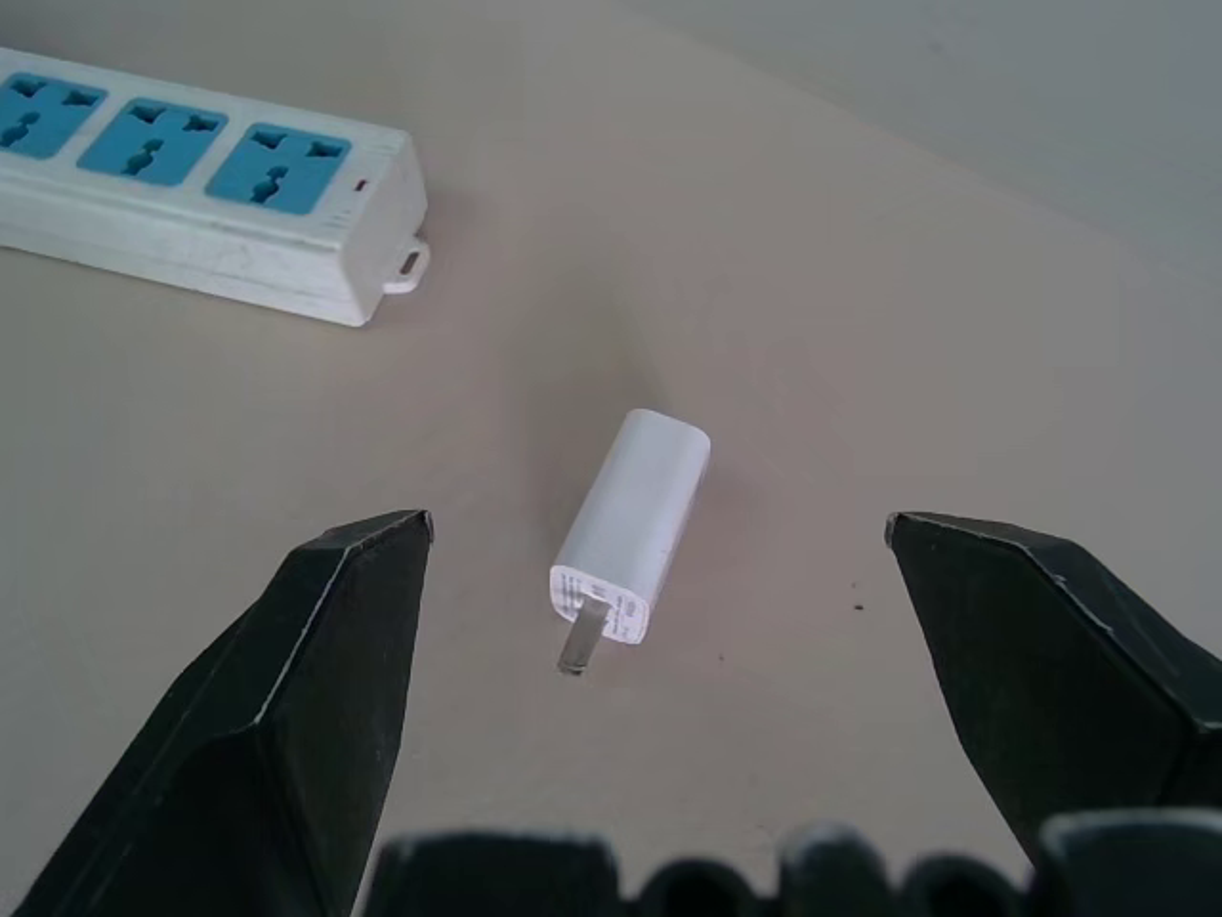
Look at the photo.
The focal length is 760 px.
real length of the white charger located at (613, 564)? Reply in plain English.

6.9cm.

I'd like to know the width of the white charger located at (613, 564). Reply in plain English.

I'd estimate 2.5cm.

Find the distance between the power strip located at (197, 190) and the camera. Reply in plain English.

The depth is 21.5cm.

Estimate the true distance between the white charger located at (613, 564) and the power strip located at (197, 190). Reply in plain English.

~16.2cm

